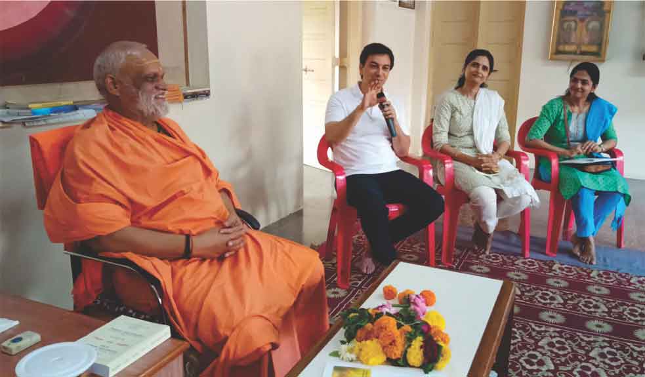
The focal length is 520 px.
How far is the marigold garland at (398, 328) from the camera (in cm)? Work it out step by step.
Edges: (331, 354), (451, 354)
True size ≈ 30.5 cm
Size in the image = 451 − 331 = 120 px
Depth = focal length × true size ÷ size in the image = 520 × 30.5 ÷ 120 = 132.2 cm
